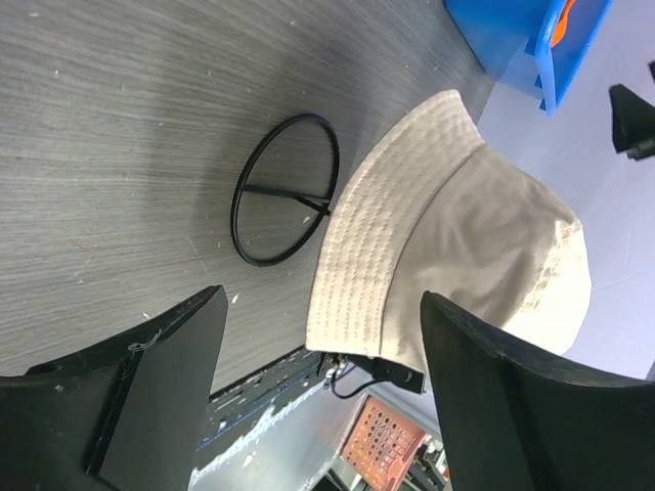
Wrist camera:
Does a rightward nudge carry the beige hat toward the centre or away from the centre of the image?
away from the centre
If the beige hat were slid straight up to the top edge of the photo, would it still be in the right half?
yes
